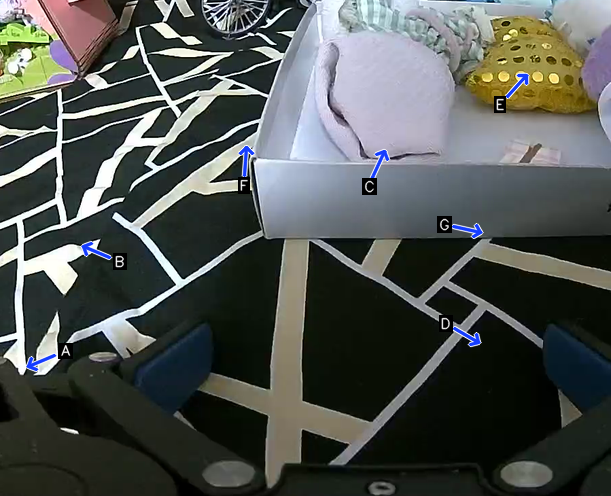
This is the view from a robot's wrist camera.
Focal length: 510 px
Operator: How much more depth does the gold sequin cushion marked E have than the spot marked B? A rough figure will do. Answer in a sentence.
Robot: With the spot marked B set to zero depth, the gold sequin cushion marked E sits at 0.04 m.
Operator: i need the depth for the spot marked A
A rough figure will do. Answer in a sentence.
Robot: The spot marked A has a depth from the camera of 0.15 m.
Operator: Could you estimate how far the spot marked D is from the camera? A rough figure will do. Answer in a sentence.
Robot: The spot marked D sits 0.15 m from the camera.
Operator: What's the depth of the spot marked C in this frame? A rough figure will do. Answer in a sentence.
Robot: Measured from the camera, the spot marked C is 0.21 m away.
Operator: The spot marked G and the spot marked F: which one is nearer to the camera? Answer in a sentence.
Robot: Looking at the spot marked G and the spot marked F, the camera sits closer to the spot marked G.
